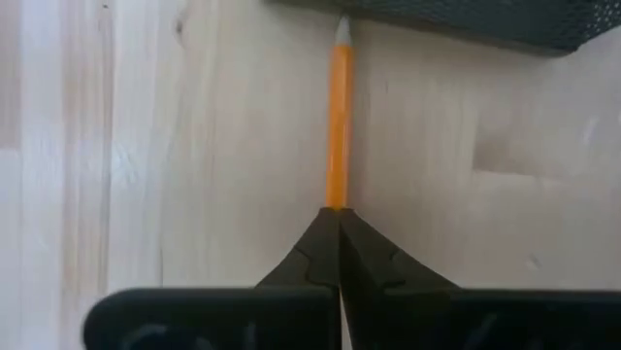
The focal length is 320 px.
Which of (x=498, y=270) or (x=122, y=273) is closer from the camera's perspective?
(x=498, y=270)

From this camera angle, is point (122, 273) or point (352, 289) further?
point (122, 273)

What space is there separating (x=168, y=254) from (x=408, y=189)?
0.086 m

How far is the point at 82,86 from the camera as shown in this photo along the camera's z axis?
110mm

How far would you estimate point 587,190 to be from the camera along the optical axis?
8.8 cm

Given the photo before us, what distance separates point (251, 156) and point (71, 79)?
0.072 meters

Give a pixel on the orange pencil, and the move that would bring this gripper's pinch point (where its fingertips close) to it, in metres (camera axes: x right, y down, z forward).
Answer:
(339, 116), offset (-0.002, -0.036, -0.014)

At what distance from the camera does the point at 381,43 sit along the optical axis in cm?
9.4

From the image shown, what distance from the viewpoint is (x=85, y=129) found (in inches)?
4.40

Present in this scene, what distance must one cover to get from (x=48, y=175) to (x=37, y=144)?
1.2 centimetres

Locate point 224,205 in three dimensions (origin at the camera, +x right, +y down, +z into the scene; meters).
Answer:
(-0.029, 0.010, 0.106)

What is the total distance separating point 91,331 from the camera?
3.4 cm

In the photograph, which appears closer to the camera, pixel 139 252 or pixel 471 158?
pixel 471 158

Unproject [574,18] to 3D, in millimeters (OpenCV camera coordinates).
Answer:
(70, -41, 83)

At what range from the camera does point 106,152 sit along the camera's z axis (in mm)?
111

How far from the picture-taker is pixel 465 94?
9.2 cm

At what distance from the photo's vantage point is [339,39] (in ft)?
0.307

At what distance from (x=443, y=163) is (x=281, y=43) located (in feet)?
0.203
